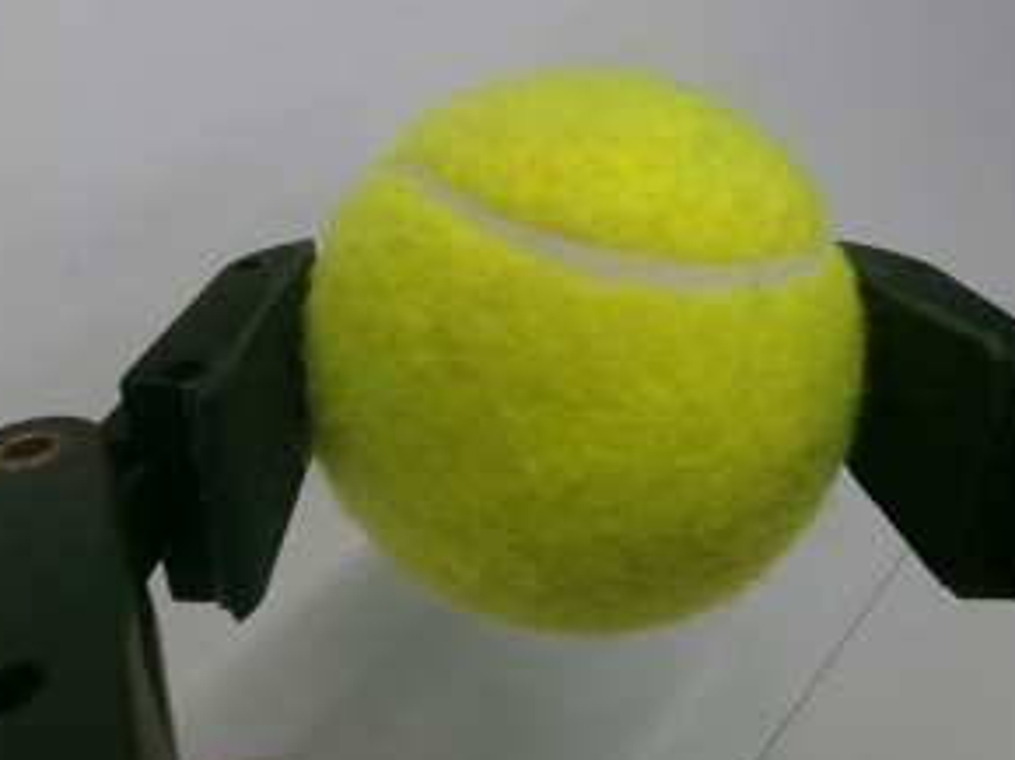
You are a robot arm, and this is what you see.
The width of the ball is 7 centimetres.
